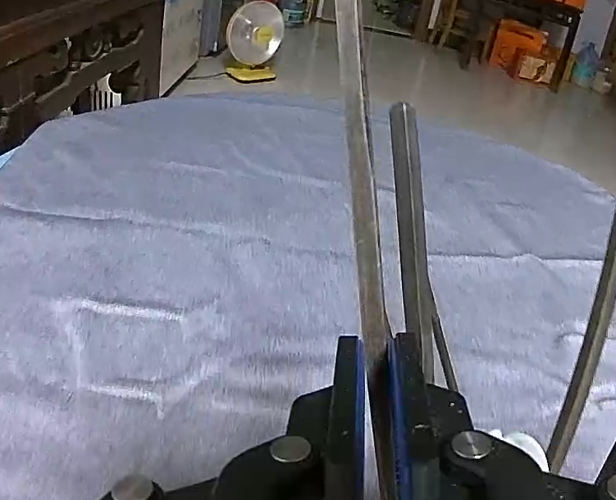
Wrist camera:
Judge whether the spot at (485, 493) lies more than 41 millimetres away from the camera. (Y/N)

Y.

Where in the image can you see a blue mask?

Blue mask not visible.

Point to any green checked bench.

Not in view.

Which one is closer up, the spot at (478, 256) or the spot at (454, 436)?

spot at (454, 436)

Find a metal handle. Give the pixel, then the depth in millimeters.

(357, 150), 135 millimetres

